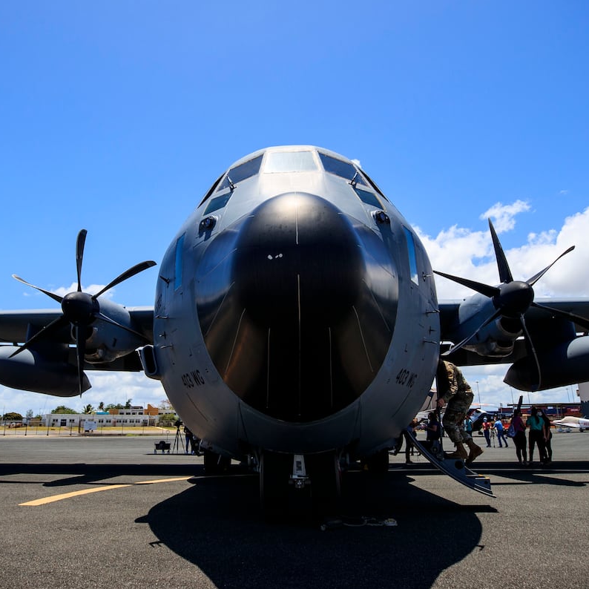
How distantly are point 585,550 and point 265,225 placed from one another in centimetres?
419

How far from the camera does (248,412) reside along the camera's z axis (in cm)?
496

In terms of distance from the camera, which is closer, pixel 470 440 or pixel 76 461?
pixel 470 440

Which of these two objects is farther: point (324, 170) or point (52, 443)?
point (52, 443)

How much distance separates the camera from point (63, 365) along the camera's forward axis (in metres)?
14.8

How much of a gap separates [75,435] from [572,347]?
64.9 meters

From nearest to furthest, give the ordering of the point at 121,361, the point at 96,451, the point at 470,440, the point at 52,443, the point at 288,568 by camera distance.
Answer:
1. the point at 288,568
2. the point at 470,440
3. the point at 121,361
4. the point at 96,451
5. the point at 52,443

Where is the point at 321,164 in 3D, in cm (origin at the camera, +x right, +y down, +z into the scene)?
(37, -177, 673)

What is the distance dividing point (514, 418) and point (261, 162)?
1517 cm

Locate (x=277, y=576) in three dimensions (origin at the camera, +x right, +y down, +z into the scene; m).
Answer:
(-0.12, 2.12, 3.87)

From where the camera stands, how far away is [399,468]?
49.6ft

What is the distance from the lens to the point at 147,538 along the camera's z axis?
17.5ft

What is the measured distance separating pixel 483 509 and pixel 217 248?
5361 millimetres

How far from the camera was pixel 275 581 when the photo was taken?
148 inches

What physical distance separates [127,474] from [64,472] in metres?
1.79

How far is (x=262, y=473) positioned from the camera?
562 centimetres

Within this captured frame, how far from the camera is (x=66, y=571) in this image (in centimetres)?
409

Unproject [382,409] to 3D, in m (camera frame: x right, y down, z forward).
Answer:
(0.95, 1.23, 5.40)

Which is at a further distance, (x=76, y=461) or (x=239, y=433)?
(x=76, y=461)

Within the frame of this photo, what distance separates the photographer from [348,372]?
4.61 meters

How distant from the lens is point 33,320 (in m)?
15.6

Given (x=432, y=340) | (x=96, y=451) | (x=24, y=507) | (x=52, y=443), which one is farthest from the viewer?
(x=52, y=443)

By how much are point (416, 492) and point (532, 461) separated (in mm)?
8913
